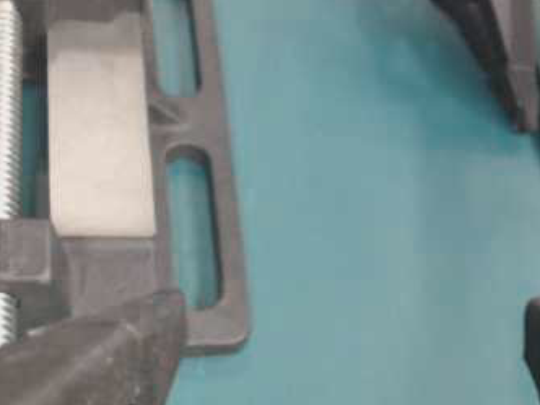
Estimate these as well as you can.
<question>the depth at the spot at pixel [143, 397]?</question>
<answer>14.4cm</answer>
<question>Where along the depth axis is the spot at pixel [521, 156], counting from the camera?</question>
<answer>43.6cm</answer>
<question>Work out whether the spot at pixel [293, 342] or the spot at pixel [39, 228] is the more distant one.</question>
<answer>The spot at pixel [293, 342]</answer>
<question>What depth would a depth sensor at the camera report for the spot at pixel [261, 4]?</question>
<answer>45.4cm</answer>
